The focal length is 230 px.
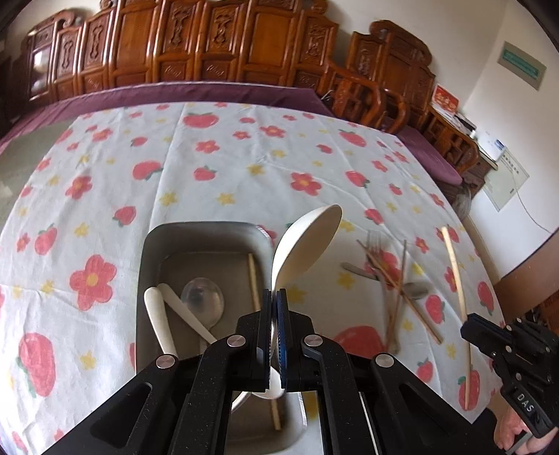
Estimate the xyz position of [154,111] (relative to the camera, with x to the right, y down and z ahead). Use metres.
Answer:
(-0.297, -0.284, 0.438)

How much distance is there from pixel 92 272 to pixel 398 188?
1.858 feet

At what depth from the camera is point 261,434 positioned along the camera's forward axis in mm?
145

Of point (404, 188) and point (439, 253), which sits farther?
point (404, 188)

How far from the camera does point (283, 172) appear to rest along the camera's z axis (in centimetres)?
38.0

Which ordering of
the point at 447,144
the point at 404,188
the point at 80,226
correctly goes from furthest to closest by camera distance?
the point at 447,144, the point at 404,188, the point at 80,226

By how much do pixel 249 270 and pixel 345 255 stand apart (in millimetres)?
133

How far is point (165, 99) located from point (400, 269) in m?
0.951

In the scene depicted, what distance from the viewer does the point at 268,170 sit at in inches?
14.69

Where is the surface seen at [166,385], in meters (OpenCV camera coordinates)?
(-0.035, 0.049, 0.052)

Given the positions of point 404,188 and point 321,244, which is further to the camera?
point 404,188

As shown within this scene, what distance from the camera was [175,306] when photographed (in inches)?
7.46

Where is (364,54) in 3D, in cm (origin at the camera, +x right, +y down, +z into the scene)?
(50.0, -101.2, 97.3)

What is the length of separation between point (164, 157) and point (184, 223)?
0.669 ft

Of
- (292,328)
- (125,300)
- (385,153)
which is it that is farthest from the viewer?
(385,153)

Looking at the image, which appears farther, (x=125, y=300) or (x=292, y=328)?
(x=125, y=300)

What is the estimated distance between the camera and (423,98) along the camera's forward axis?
116.7 centimetres

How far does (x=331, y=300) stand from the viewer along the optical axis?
0.253 m

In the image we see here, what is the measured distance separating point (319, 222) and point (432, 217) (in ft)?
1.438

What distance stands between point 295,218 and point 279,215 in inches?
0.85

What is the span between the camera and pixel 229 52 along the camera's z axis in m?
0.869

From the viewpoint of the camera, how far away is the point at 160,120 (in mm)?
412

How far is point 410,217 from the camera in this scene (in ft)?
1.310
